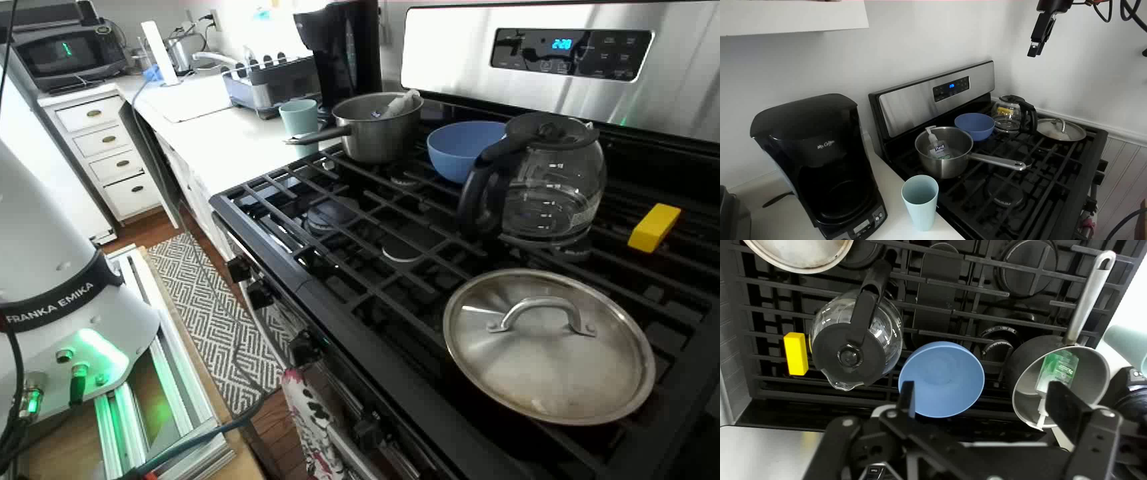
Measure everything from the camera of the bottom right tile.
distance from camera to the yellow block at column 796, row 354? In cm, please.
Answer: 46.6
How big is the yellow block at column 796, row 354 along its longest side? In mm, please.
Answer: 84
